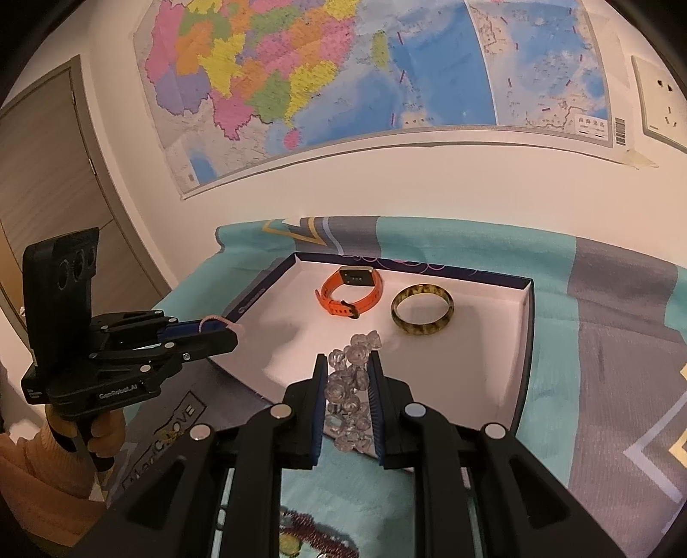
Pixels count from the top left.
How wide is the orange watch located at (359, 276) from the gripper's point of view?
6.9 cm
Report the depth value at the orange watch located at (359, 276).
29.8 cm
